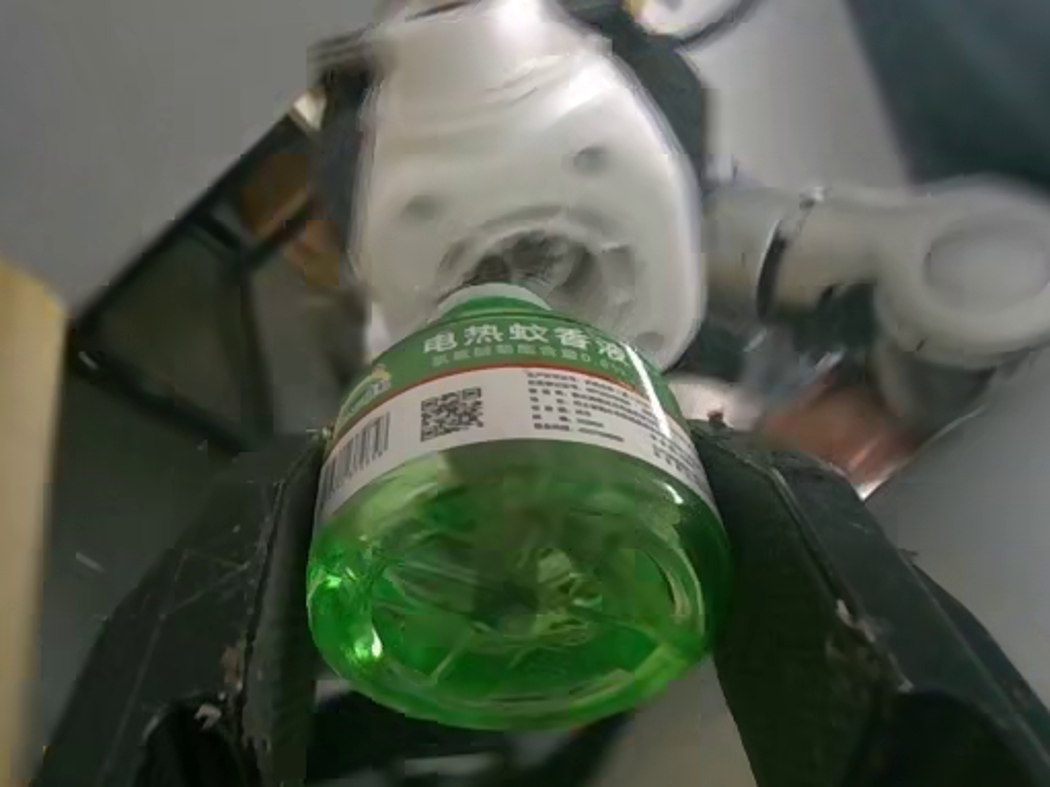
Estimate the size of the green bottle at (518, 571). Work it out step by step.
Physical span ~ 4.6 cm
Endpoints: (495, 729), (556, 314)
Span in pixels = sqrt((556 - 495)**2 + (729 - 314)**2) = 419 px
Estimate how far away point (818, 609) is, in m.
0.065
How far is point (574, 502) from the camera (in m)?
0.074
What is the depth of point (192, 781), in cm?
6.0
